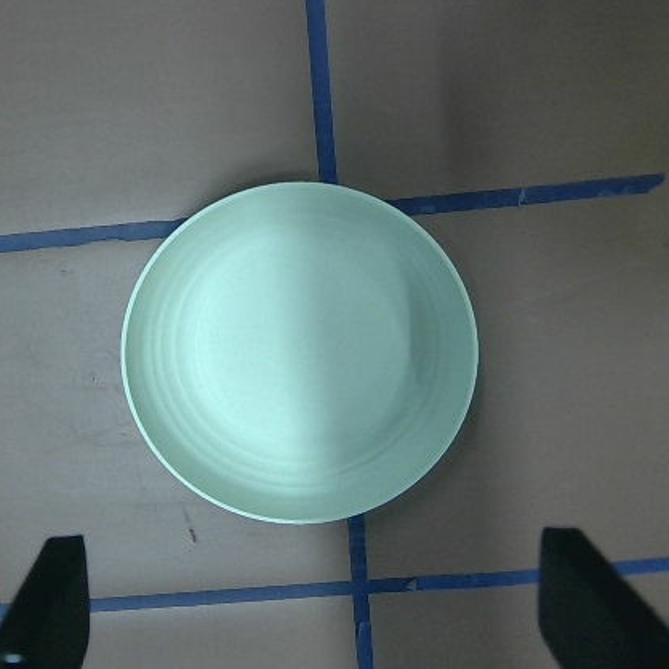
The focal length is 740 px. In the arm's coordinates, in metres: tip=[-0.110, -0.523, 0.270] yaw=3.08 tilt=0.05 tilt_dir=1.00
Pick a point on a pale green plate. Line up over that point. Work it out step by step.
Pale green plate: pixel (301, 336)
Spot straight below the gripper: (287, 311)
Error right in the image ≈ 0.008 m
Error up in the image ≈ -0.016 m
Image right, in the arm's axes = (cos(yaw), sin(yaw)) = (cos(3.08), sin(3.08)) = (-0.998, 0.062)
Image up, in the arm's axes = (-sin(yaw), cos(yaw)) = (-0.062, -0.998)
Move = error right · image right + error up · image up = 0.008 · (-0.998, 0.062) + (-0.016) · (-0.062, -0.998) = (-0.007, 0.016) m
New position = tip + move = (-0.110, -0.523) + (-0.007, 0.016) = (-0.117, -0.507) m
Distance to move = √((-0.007)² + 0.016²) = 0.017 m
Already lined up (within 0.02 m)? 0.017 < 0.02, so yes
